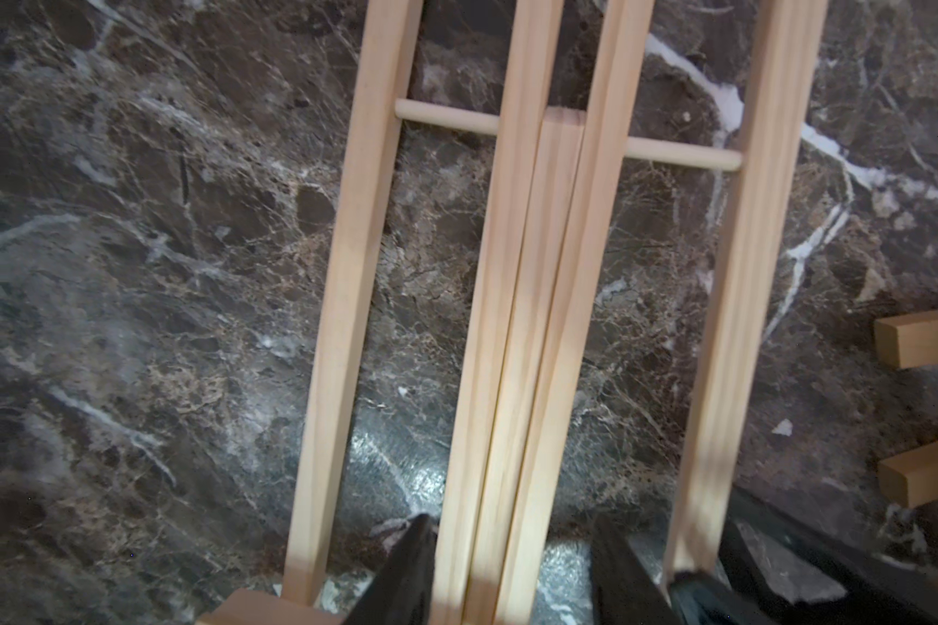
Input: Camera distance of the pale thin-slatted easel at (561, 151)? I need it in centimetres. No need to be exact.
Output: Roughly 12 cm.
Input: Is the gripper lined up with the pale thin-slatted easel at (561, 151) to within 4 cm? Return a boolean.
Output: false
